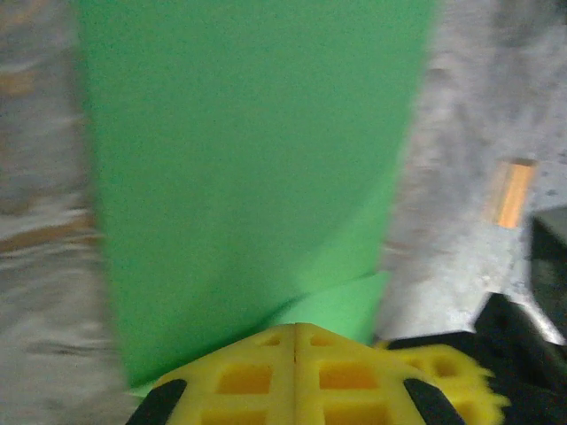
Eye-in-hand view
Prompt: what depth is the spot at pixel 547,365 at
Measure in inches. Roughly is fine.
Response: It's 5in away.

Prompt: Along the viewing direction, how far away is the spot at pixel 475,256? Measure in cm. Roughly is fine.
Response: 30cm.

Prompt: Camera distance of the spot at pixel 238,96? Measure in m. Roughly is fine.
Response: It's about 0.07m away.

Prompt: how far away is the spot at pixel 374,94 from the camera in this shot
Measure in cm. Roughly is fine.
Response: Close to 10cm.

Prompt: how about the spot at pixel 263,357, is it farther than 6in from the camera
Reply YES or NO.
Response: NO

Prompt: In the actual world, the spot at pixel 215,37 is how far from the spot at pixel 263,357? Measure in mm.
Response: About 63mm.

